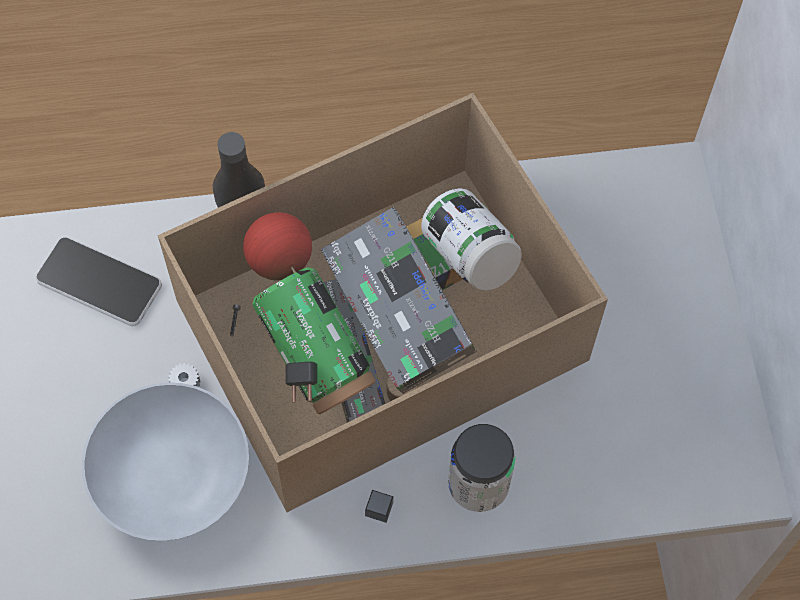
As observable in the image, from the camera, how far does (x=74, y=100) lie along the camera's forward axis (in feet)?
9.285

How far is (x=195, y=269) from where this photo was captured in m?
1.787

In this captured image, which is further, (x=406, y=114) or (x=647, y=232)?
(x=406, y=114)

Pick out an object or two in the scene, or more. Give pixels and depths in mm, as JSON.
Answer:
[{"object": "charger", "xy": [301, 376], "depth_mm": 1651}]

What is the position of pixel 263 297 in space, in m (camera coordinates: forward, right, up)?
(1.675, -0.150, 0.003)

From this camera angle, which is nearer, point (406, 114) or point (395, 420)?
point (395, 420)

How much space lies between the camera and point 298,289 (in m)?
1.670

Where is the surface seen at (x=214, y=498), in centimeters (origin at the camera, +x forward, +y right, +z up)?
(172.5, -20.9, -22.4)

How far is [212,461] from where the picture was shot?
175.0cm

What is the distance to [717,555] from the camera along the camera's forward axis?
2089 millimetres

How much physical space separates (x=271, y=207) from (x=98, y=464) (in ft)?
1.152

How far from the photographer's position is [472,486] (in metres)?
1.651

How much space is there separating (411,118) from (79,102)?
0.615 meters

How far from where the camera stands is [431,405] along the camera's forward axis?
166.6 cm

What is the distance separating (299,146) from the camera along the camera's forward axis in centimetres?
279.1

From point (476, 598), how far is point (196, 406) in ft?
2.765

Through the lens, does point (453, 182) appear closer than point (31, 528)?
No

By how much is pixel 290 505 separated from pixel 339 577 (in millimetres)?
97
